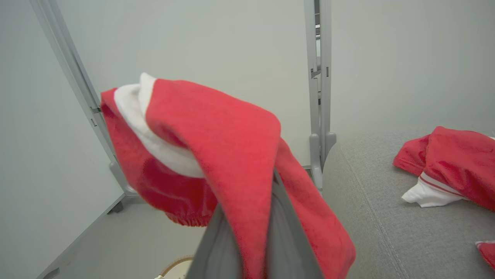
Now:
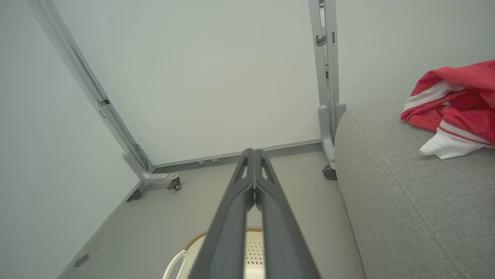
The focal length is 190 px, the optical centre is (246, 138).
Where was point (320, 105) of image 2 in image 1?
[311, 133]
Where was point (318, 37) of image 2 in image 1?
[312, 70]
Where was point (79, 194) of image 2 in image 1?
[58, 204]
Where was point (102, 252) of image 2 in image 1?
[74, 267]
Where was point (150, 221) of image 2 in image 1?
[129, 237]
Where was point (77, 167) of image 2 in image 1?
[59, 176]
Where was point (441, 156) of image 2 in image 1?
[421, 204]
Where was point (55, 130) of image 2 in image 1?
[42, 136]
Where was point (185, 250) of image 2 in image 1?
[162, 276]
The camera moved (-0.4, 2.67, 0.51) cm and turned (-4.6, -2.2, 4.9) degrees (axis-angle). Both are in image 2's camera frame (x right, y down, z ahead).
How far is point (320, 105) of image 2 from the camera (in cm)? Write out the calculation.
Match in image 1: (311, 133)
Lens distortion: small
With the camera's turn undone = (311, 133) rotated by (4.6, 2.2, -4.9) degrees = (318, 112)
Parallax in y = 112 - 105 = 7 px, too small to triangulate
Depth by eye ≈ 78.0 cm
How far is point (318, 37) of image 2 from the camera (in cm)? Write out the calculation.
Match in image 1: (312, 70)
Lens distortion: small
With the camera's turn undone = (312, 70) rotated by (4.6, 2.2, -4.9) degrees = (316, 45)
Parallax in y = 45 - 37 = 8 px, too small to triangulate
Depth by eye ≈ 66.5 cm
